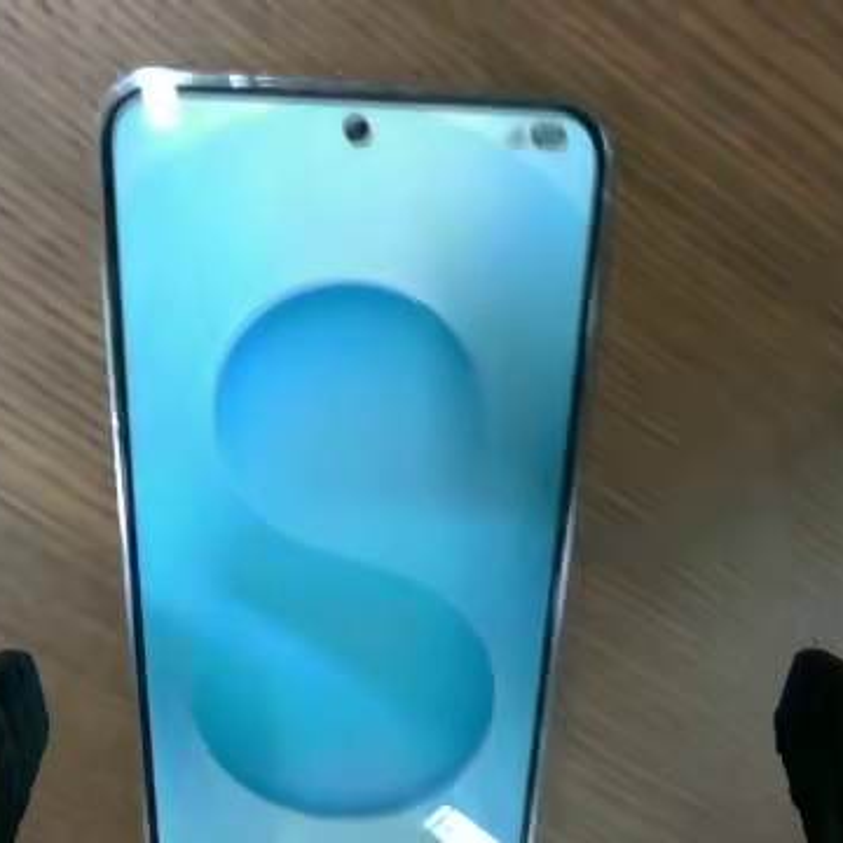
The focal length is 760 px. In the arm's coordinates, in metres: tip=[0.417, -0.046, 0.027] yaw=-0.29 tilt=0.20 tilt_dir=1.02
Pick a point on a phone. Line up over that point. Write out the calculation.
Phone: at (350, 446)
Where the gripper would land: (402, 588)
Error right in the picture ≈ -0.008 m
Error up in the picture ≈ 0.025 m
Picture right, in the arm's axes = (cos(yaw), sin(yaw)) = (cos(-0.29), sin(-0.29)) = (0.958, -0.286)
Picture up, in the arm's axes = (-sin(yaw), cos(yaw)) = (0.286, 0.958)
Move = error right × picture right + error up × picture up = -0.008 × (0.958, -0.286) + 0.025 × (0.286, 0.958) = (-0.001, 0.026) m
Goal = tip + move = (0.417, -0.046) + (-0.001, 0.026) = (0.416, -0.020) m
Length of the move = √((-0.001)² + 0.026²) = 0.026 m
Lined up before moving (within 0.02 m)? 0.026 ≥ 0.02, so no
